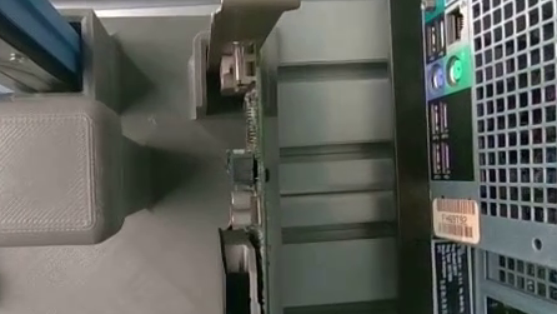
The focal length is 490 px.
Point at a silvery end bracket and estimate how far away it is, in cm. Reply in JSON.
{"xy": [250, 0], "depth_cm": 11.6}
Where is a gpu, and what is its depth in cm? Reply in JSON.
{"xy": [240, 302], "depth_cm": 16.2}
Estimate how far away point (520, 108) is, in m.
0.161
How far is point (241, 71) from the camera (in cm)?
15.8
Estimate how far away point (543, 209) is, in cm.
15.3
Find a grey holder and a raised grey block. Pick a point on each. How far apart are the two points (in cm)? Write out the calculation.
Grey holder: pixel (164, 263), depth ≈ 23.8 cm
Raised grey block: pixel (33, 169), depth ≈ 9.5 cm
Gap across the image ≈ 3.9 cm
Depth gap = 23.8 - 9.5 = 14.3 cm
Total distance = √(gap across the image² + depth gap²) = √(3.9² + 14.3²) = 14.8 cm
